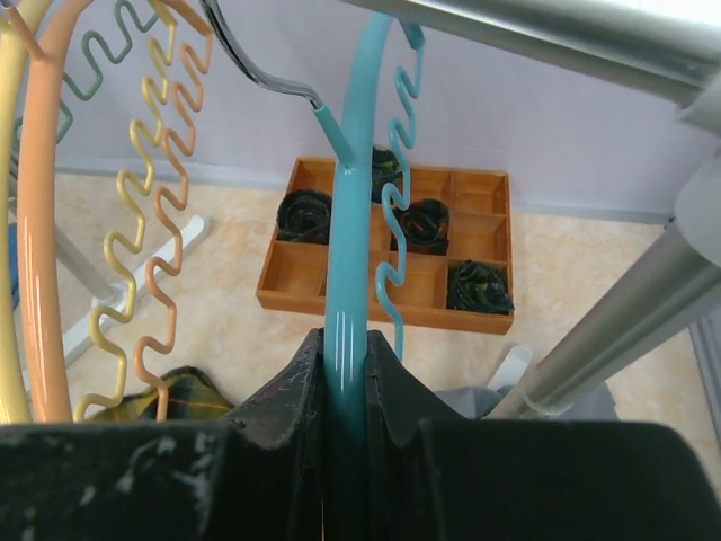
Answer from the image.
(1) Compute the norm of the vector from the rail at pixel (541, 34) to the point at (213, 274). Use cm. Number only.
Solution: 66.4
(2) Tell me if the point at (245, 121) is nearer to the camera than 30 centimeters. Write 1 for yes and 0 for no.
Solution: 0
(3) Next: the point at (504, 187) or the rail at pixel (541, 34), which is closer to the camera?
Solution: rail at pixel (541, 34)
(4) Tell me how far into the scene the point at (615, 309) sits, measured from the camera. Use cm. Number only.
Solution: 12.5
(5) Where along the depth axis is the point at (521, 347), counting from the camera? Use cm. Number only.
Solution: 58.8
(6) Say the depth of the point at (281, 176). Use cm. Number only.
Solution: 77.8
